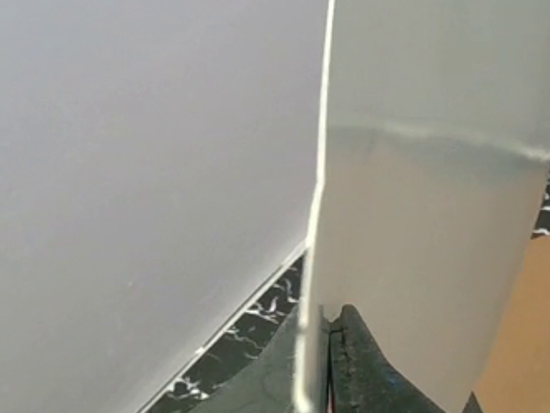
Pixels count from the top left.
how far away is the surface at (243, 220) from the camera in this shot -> Roughly 33.0 in.
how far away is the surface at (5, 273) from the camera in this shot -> Roughly 25.8 in.
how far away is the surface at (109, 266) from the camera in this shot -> Roughly 28.7 in.
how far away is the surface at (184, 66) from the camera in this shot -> Roughly 28.3 in.
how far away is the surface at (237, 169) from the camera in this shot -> Roughly 31.8 in.
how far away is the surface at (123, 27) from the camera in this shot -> Roughly 26.1 in.
